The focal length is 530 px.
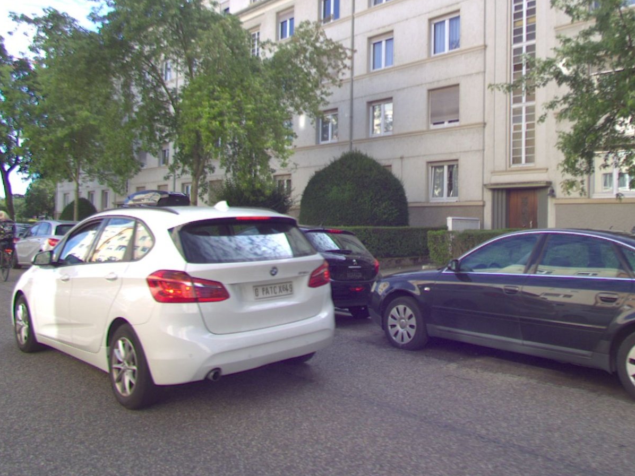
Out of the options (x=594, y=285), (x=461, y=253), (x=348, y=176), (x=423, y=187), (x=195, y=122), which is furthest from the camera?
(x=423, y=187)

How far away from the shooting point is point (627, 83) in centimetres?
890

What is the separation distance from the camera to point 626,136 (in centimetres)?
921

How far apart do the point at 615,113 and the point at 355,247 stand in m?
8.19

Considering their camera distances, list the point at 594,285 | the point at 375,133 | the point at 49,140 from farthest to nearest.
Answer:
the point at 49,140, the point at 375,133, the point at 594,285

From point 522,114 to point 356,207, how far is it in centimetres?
761

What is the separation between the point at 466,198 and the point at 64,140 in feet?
64.3

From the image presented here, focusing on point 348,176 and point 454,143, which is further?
point 454,143

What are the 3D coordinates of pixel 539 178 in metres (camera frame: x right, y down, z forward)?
(7.98, -2.07, 18.23)

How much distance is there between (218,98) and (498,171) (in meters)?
10.5

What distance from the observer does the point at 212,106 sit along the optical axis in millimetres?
16185

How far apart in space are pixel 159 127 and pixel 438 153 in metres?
10.7

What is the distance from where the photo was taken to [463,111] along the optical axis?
806 inches

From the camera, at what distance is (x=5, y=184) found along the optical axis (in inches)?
1503

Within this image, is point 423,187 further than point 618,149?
Yes

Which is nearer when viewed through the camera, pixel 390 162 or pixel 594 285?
pixel 594 285

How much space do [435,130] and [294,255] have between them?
18.5 meters

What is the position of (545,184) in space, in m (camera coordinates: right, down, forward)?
(8.00, -1.80, 17.76)

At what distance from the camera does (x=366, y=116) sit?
80.6 ft

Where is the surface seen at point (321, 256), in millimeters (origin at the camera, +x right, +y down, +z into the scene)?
(41, 137, 4266)

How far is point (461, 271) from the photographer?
549 centimetres

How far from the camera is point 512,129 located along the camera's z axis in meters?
19.4

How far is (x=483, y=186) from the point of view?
1993cm
